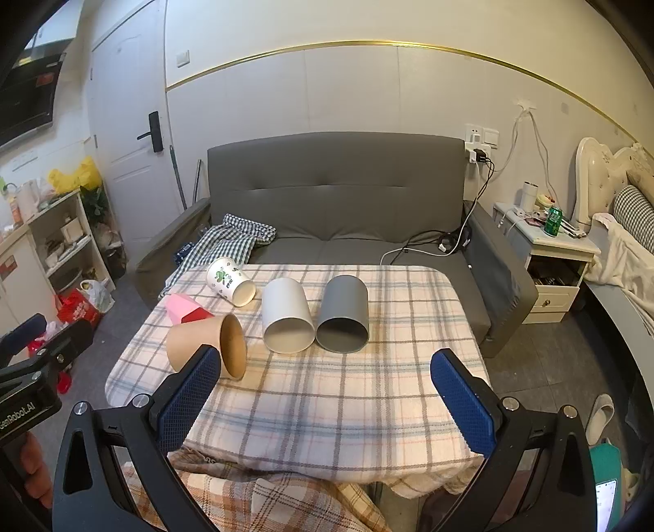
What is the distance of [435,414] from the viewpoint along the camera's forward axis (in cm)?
24.1

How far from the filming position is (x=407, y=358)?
1.038 ft

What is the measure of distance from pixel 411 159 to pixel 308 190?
1.416ft

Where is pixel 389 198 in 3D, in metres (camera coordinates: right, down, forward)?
(0.248, -0.299, 0.937)

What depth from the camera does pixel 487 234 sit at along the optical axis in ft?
2.401

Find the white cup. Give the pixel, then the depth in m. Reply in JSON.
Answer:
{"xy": [286, 315], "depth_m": 0.304}

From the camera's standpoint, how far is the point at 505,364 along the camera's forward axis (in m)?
0.761

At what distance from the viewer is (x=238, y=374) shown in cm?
29.4

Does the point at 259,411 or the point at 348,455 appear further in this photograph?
the point at 259,411

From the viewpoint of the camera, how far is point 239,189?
40.89 inches

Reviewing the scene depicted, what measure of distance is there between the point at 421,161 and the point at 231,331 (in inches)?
35.14

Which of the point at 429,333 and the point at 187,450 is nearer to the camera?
the point at 187,450

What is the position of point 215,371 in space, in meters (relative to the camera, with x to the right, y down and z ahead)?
(-0.049, 0.042, 0.097)

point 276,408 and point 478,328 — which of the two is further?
point 478,328

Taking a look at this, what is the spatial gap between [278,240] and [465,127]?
95.6 cm

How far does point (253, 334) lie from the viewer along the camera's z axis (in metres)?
0.367

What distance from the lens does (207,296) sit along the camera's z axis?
0.451 m

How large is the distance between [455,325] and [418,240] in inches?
26.53

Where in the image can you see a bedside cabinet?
(552, 262)
